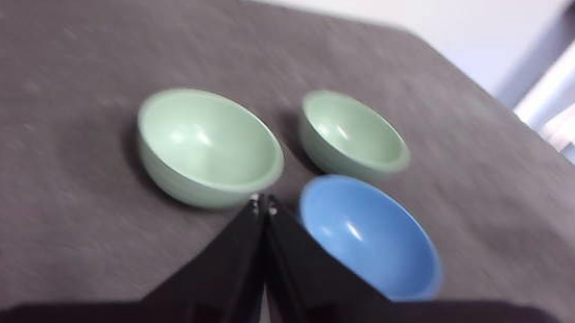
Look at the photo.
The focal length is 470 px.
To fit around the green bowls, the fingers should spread 13.9 centimeters.
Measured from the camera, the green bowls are 49.3 centimeters away.
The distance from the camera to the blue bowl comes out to 48.1 centimeters.
